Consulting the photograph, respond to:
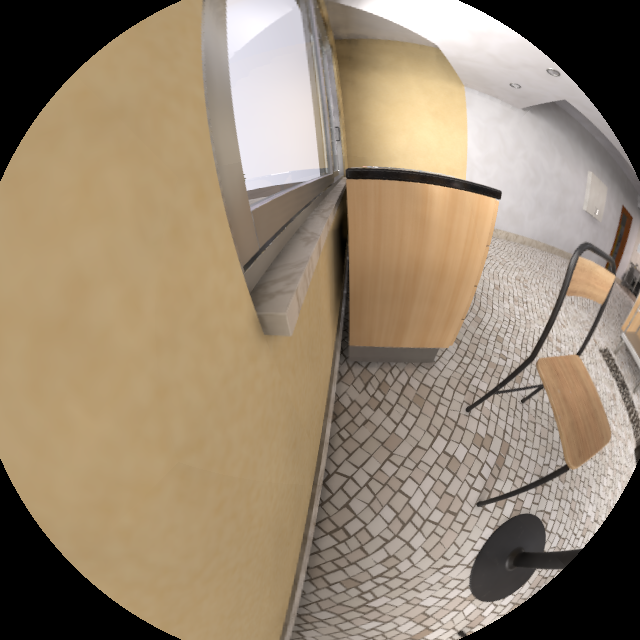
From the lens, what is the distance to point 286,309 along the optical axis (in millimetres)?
189

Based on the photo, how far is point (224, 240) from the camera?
131 mm

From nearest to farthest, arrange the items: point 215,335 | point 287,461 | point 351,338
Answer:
point 215,335
point 287,461
point 351,338

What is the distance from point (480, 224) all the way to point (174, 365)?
807mm

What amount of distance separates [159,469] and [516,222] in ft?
14.581

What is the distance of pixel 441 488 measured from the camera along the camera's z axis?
0.522 meters

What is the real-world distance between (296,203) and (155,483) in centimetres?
43.9

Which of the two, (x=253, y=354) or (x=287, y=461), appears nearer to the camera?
(x=253, y=354)

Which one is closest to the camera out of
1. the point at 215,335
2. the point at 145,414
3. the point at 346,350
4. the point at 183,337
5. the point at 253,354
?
the point at 145,414

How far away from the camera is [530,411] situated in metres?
0.623

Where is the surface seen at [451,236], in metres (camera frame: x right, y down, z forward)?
(0.431, -0.274, 0.558)

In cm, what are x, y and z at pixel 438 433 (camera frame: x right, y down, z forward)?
(50.3, 48.2, 70.2)

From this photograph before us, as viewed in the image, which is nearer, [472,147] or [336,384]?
[336,384]

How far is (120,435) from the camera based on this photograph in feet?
0.165

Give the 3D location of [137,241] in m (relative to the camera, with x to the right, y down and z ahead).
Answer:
(-0.080, -0.034, 0.063)

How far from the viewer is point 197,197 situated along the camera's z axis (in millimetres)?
96

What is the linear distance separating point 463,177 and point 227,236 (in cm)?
356.9

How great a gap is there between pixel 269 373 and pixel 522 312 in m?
1.968

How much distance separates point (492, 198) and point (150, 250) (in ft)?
2.651

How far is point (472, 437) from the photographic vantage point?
644mm

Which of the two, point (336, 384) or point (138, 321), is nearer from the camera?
point (138, 321)

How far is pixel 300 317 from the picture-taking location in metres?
0.347

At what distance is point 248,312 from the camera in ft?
0.573
